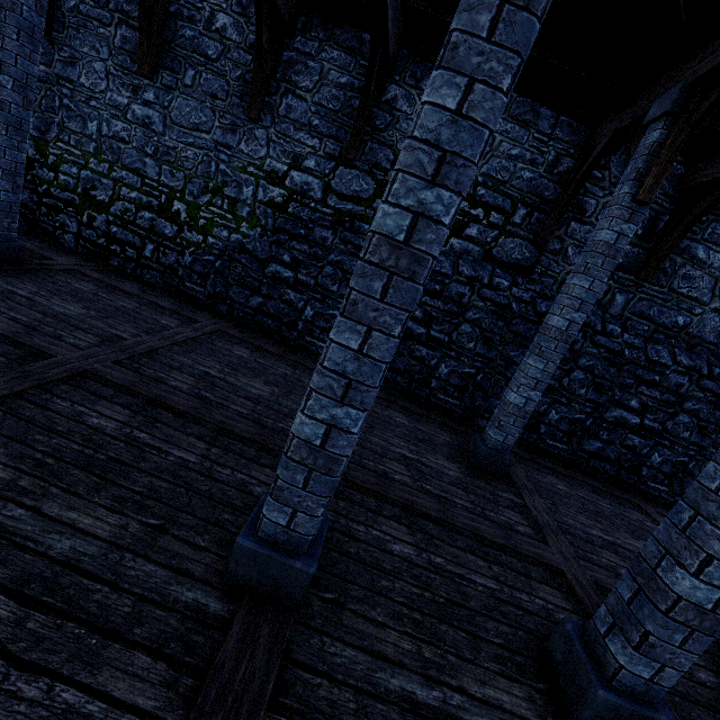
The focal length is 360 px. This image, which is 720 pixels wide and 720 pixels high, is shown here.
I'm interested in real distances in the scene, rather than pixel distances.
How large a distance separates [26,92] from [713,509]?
891 cm

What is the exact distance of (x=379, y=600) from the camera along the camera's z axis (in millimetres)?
2693

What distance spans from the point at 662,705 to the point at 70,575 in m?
3.73

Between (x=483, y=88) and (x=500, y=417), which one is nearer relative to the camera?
(x=483, y=88)

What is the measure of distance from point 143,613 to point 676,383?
896cm

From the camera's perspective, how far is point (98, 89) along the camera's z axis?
732 cm

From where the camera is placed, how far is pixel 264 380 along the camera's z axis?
5.56m

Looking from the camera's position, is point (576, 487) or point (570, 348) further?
point (570, 348)

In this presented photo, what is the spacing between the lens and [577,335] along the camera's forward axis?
23.0 feet

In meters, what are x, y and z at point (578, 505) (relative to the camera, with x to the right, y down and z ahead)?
(3.48, 2.32, 5.73)

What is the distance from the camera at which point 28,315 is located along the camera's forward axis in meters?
4.64

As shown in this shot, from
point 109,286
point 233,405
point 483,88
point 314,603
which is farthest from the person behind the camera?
point 109,286

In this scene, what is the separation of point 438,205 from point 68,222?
959 cm

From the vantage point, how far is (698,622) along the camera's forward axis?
6.93 ft

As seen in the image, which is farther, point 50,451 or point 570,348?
point 570,348

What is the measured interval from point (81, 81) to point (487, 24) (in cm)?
945

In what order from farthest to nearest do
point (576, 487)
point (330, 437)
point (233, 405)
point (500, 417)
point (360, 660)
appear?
point (576, 487) > point (500, 417) > point (233, 405) > point (360, 660) > point (330, 437)

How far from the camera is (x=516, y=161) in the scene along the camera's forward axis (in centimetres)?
683

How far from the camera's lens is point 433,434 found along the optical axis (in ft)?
20.2

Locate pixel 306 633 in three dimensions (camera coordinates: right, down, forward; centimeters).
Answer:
(-34, 172, 226)

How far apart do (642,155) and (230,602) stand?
6.33 meters

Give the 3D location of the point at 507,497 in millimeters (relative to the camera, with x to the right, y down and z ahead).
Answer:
(2071, 1929, 5039)

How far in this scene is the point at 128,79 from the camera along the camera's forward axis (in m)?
7.21
